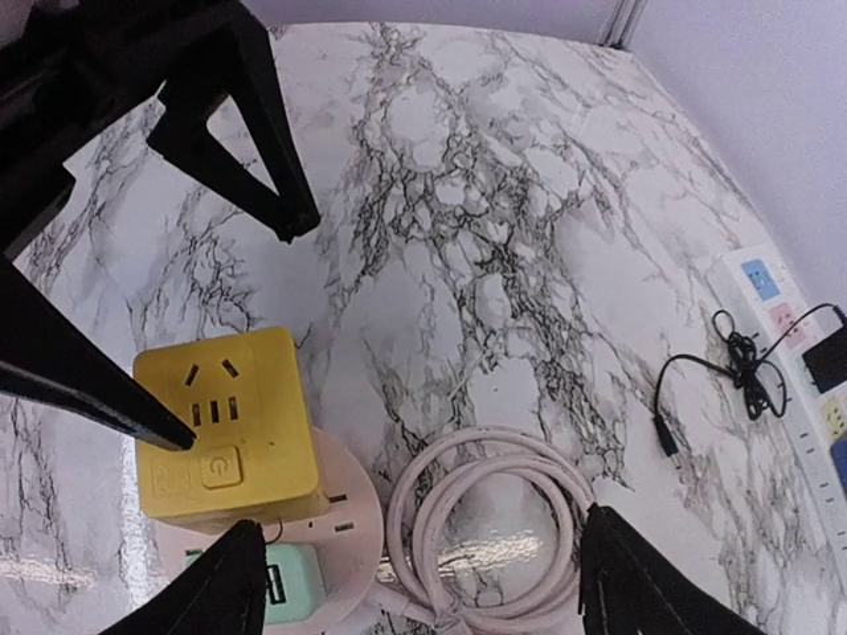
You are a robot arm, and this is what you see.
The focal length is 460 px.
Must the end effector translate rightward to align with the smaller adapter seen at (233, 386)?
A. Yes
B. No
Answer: B.
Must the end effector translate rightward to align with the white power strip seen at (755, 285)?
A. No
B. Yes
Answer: B.
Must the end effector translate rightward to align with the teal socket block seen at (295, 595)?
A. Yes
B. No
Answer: B.
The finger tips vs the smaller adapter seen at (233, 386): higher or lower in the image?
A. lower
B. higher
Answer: A.
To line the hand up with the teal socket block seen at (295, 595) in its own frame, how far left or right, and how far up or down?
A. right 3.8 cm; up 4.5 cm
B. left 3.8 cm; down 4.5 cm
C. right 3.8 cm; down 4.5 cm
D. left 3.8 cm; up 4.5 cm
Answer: B.
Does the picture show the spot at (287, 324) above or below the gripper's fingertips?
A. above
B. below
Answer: A.
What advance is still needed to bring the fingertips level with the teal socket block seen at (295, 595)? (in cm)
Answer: 0.9 cm.
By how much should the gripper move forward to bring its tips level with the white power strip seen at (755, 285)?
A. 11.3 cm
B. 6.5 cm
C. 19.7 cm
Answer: C.
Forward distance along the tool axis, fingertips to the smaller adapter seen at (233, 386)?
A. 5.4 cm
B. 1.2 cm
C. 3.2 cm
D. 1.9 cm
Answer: A.
